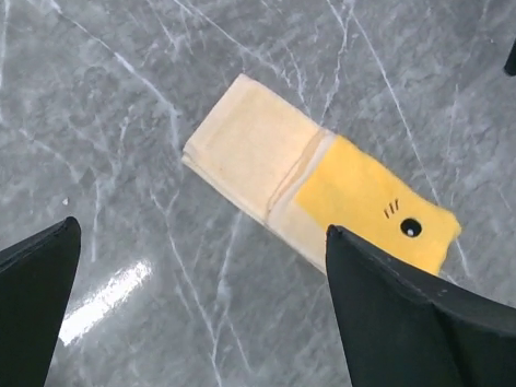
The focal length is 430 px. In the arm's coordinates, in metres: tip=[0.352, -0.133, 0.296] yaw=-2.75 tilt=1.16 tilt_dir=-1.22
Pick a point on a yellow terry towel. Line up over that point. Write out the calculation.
Yellow terry towel: pixel (296, 176)
Where the gripper would land: (187, 278)
Gap right in the image ≈ 0.109 m
Gap up in the image ≈ 0.103 m
Image right, in the arm's axes = (cos(yaw), sin(yaw)) = (cos(-2.75), sin(-2.75)) = (-0.924, -0.382)
Image up, in the arm's axes = (-sin(yaw), cos(yaw)) = (0.382, -0.924)
Move = gap right × image right + gap up × image up = 0.109 × (-0.924, -0.382) + 0.103 × (0.382, -0.924) = (-0.061, -0.137) m
New position = tip + move = (0.352, -0.133) + (-0.061, -0.137) = (0.291, -0.270) m
Distance to move = √((-0.061)² + (-0.137)²) = 0.150 m
Lined up before the move (within 0.02 m)? 0.150 ≥ 0.02, so no
